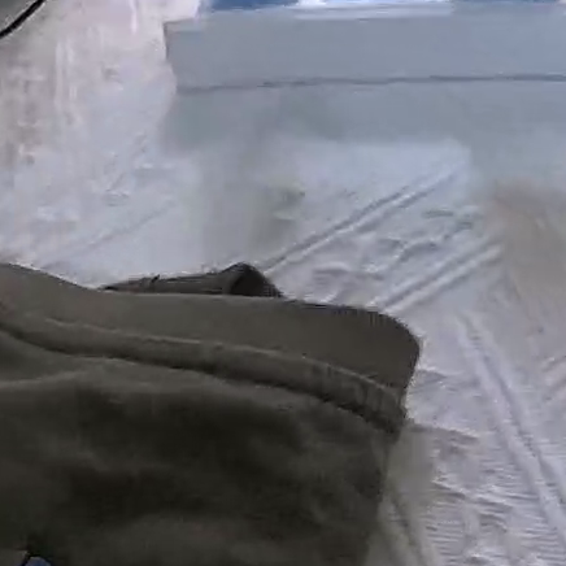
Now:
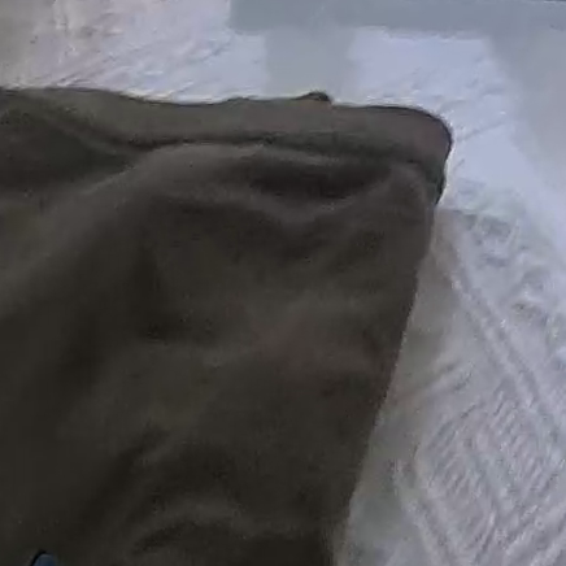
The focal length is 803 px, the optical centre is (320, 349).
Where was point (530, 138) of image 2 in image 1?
[508, 298]
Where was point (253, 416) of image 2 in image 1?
out of view
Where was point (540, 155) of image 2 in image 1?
[519, 324]
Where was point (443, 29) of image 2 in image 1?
[412, 135]
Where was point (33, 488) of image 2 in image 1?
out of view
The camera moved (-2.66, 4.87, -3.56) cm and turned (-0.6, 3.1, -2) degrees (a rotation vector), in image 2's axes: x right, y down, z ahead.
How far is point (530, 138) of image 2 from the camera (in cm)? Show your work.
In image 1: (508, 298)
Lens distortion: too large to triangulate
Estimated depth ≈ 22.1 cm
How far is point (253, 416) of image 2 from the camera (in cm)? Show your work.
In image 1: out of view, so can't triangulate
Estimated depth ≈ 13.6 cm
